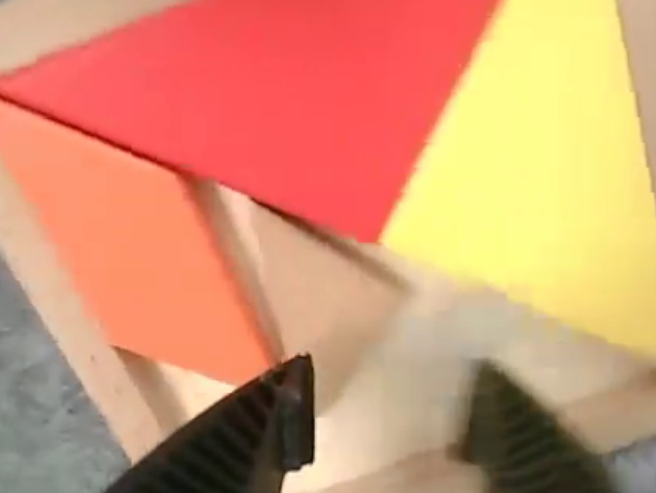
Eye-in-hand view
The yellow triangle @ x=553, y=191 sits 0.125 meters from the camera.
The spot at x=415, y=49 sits 0.115 meters from the camera.
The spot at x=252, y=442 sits 0.102 meters from the camera.
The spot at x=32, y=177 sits 0.121 meters from the camera.
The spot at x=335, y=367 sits 0.143 meters from the camera.
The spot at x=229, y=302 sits 0.130 meters from the camera.
